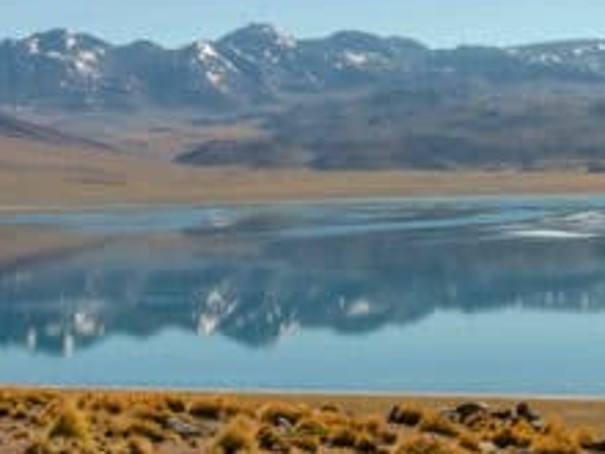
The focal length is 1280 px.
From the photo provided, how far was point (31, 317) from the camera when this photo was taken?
70.2m

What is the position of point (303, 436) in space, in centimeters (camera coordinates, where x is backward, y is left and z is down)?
(-1914, -9, 299)

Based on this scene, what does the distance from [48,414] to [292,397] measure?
1962 centimetres

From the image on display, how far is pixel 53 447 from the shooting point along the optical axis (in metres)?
17.6

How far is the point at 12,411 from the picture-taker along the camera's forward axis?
20.9 metres

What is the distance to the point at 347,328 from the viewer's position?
6254 cm

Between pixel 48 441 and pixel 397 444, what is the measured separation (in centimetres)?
470

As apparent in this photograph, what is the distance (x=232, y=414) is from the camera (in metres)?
22.0

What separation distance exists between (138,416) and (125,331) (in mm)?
44559

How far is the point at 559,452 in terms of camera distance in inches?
733

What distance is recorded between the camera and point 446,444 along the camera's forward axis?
1854 cm

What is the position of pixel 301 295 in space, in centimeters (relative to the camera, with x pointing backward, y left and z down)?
(-7616, -13, 394)

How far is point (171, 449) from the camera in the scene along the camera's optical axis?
18.4 metres

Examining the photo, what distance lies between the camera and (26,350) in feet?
194

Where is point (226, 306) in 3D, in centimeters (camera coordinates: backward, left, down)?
(-7222, 383, 425)

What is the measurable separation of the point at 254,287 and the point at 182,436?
61.5 meters
